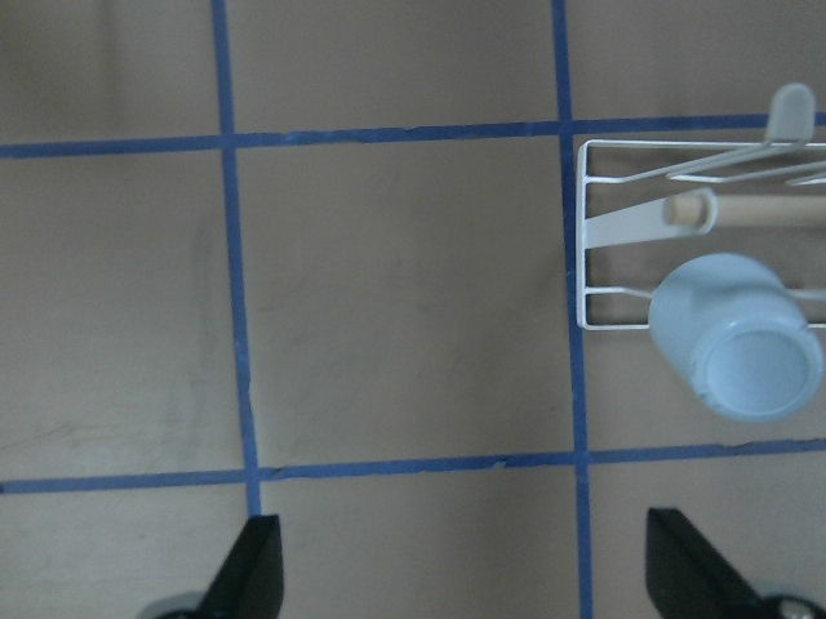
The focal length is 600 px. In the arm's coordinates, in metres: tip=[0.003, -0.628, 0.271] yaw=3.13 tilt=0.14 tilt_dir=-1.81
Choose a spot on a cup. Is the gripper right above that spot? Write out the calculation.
Cup: at (727, 323)
Where the gripper would land: (422, 398)
Offset right in the image ≈ 0.136 m
Offset up in the image ≈ 0.051 m
Image right, in the arm's axes = (cos(yaw), sin(yaw)) = (cos(3.13), sin(3.13)) = (-1.000, 0.012)
Image up, in the arm's axes = (-sin(yaw), cos(yaw)) = (-0.012, -1.000)
Move = offset right · image right + offset up · image up = 0.136 · (-1.000, 0.012) + 0.051 · (-0.012, -1.000) = (-0.137, -0.049) m
New position = tip + move = (0.003, -0.628) + (-0.137, -0.049) = (-0.134, -0.677) m
Distance to move = √((-0.137)² + (-0.049)²) = 0.145 m
Lined up (within 0.02 m)? 0.145 ≥ 0.02, so no
